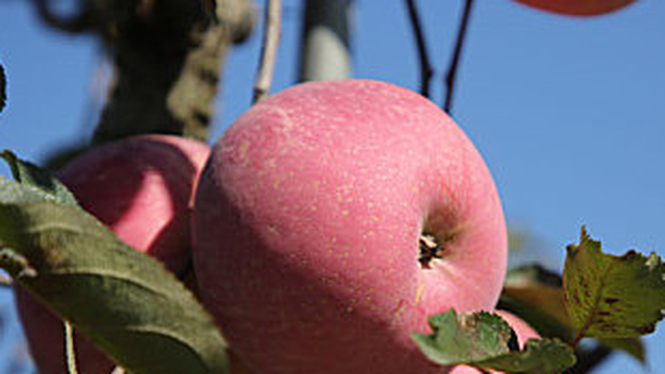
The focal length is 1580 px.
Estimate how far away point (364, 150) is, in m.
0.396
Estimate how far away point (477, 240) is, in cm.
42.1
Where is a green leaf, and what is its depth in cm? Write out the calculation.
Location: (492, 347)
Endpoints: (413, 334), (574, 364)
Apparent size = sqrt((574 - 413)^2 + (364 - 334)^2) = 164 px
Real size ≈ 3.5 cm
Depth = focal length * real size / apparent size = 1580 * 3.5 / 164 = 33.7 cm
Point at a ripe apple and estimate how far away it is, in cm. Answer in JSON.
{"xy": [343, 238], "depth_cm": 38.7}
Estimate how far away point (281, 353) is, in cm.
39.8
